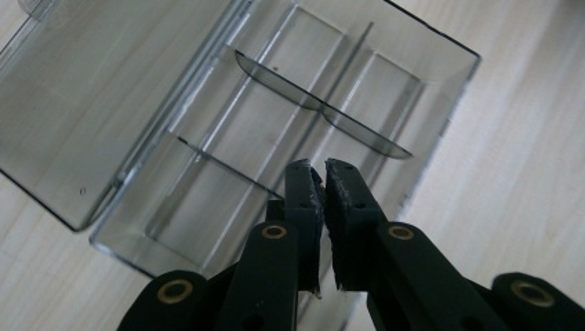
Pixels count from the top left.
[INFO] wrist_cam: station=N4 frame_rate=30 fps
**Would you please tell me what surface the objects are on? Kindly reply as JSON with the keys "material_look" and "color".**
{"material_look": "wood grain", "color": "light beige"}

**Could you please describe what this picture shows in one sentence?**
A black two-fingered gripper is held over an open, clear plastic box with dividers inside, which rests on a pale wood-grain surface.

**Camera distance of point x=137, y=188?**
About 7 inches.

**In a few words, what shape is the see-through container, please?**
Rectangular

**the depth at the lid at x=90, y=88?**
About 7 inches.

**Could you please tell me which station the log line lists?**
N4

